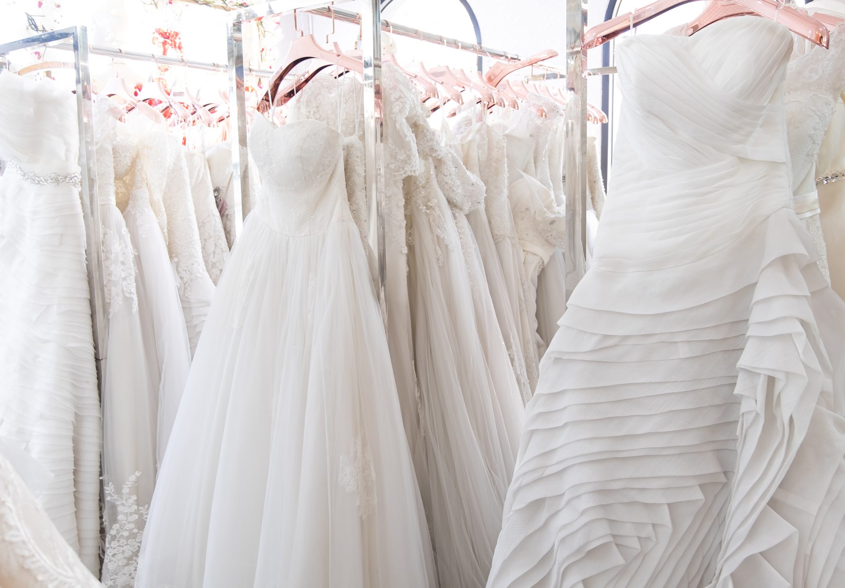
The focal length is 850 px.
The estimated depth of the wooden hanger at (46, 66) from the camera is 307 centimetres.
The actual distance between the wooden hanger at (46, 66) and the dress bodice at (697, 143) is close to 231 centimetres.
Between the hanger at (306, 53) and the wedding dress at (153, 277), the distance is 100 centimetres.
